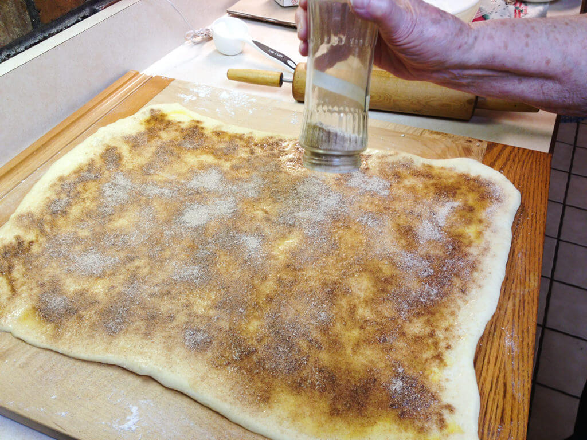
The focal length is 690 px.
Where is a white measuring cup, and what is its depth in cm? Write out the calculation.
Position in the image: (240, 36)
Edge pixels: (210, 26), (295, 66)
Span in pixels = sqrt((295 - 210)^2 + (66 - 26)^2) = 94 px
Actual span: about 14.9 cm
Depth = focal length * actual span / span in pixels = 690 * 14.9 / 94 = 109.4 cm
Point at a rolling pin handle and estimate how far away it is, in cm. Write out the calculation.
Position in the image: (504, 105)
Edge pixels: (477, 102), (538, 110)
Span in pixels = sqrt((538 - 477)^2 + (110 - 102)^2) = 62 px
Actual span: about 8.4 cm
Depth = focal length * actual span / span in pixels = 690 * 8.4 / 62 = 93.5 cm
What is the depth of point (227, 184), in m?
0.87
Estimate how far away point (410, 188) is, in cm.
86.0
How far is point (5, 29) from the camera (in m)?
0.90
